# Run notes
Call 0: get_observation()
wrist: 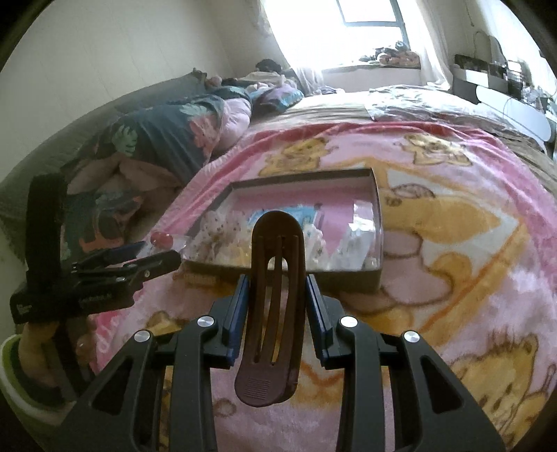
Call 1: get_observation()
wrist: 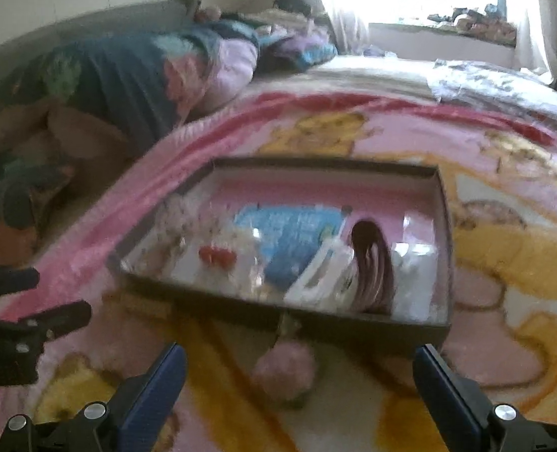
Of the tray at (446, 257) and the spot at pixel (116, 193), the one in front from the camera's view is the tray at (446, 257).
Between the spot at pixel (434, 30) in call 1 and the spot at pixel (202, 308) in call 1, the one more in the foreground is the spot at pixel (202, 308) in call 1.
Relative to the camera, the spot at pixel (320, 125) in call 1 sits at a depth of 56.5 cm.
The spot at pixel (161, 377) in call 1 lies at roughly 8.8 cm from the camera.
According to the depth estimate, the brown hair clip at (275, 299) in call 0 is 10.8 cm from the camera.
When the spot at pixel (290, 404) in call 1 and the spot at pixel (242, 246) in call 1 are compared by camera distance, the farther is the spot at pixel (242, 246) in call 1.
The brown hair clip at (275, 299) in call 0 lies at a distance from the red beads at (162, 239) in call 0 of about 14.3 cm.
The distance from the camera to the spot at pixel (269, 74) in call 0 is 199.1 cm.
